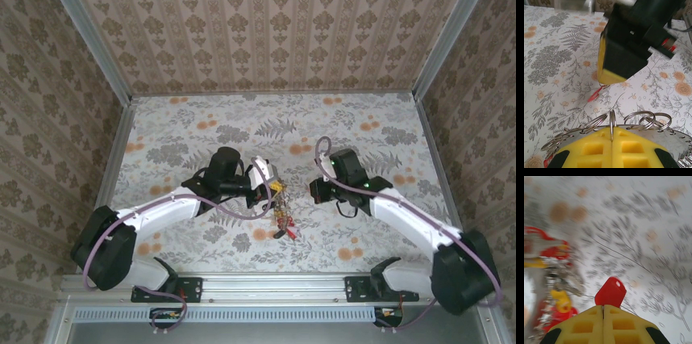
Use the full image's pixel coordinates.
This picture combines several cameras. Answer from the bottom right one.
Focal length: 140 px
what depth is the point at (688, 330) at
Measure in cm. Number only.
15.8
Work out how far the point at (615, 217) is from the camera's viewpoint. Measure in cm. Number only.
20.1
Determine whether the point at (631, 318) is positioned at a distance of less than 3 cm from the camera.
no
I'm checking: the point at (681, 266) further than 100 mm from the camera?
yes
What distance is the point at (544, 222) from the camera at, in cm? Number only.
24.0
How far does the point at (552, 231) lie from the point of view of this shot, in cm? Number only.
23.2
